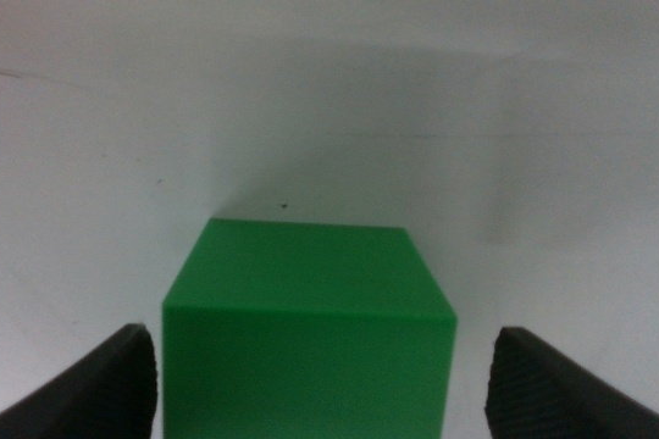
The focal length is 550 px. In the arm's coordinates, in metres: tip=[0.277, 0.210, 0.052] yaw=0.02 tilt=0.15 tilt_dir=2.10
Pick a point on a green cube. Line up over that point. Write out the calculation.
Green cube: at (311, 318)
Spot straight below the gripper: (325, 365)
Gap right in the image ~ -0.003 m
Gap up in the image ~ 0.015 m
Image right, in the arm's axes = (cos(yaw), sin(yaw)) = (cos(0.02), sin(0.02)) = (1.000, 0.020)
Image up, in the arm's axes = (-sin(yaw), cos(yaw)) = (-0.020, 1.000)
Move = gap right * image right + gap up * image up = -0.003 * (1.000, 0.020) + 0.015 * (-0.020, 1.000) = (-0.003, 0.015) m
Goal = tip + move = (0.277, 0.210) + (-0.003, 0.015) = (0.274, 0.225) m
Distance to move = sqrt((-0.003)**2 + 0.015**2) = 0.015 m
Lined up before moving (within 0.02 m)? 0.015 < 0.02, so yes
